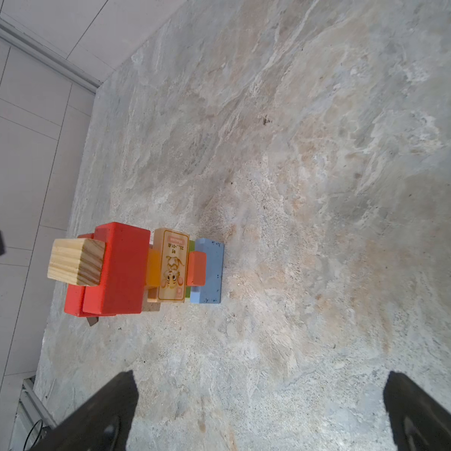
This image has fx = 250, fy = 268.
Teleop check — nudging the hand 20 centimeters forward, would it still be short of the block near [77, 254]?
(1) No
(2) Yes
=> (1) No
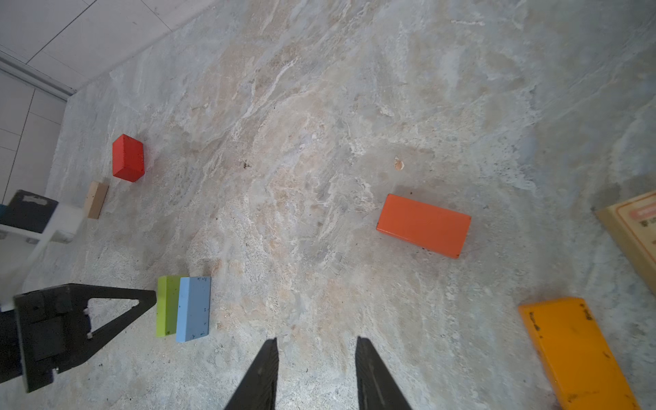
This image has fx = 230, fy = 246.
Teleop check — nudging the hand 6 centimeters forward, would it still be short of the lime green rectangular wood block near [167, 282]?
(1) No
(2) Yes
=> (2) Yes
